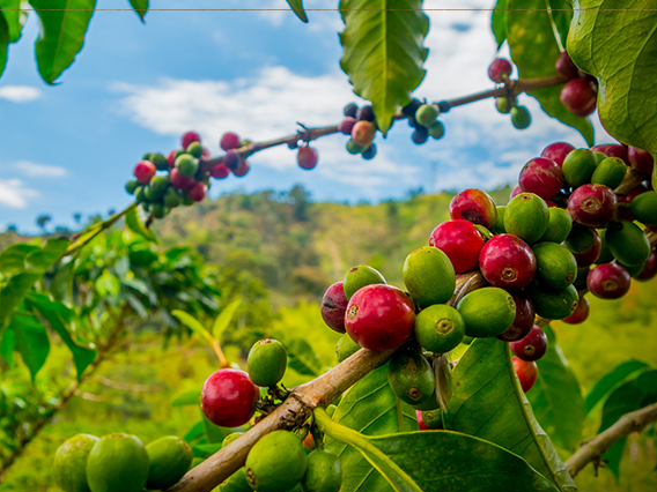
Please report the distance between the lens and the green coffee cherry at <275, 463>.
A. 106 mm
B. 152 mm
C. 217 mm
A. 106 mm
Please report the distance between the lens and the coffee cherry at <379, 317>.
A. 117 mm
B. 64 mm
A. 117 mm
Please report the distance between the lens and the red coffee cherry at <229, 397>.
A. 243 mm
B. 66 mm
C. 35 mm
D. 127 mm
D. 127 mm
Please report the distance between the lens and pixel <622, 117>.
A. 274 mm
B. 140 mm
B. 140 mm
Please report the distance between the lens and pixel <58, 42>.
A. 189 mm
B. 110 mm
A. 189 mm
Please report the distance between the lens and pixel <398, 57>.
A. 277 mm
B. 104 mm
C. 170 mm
C. 170 mm
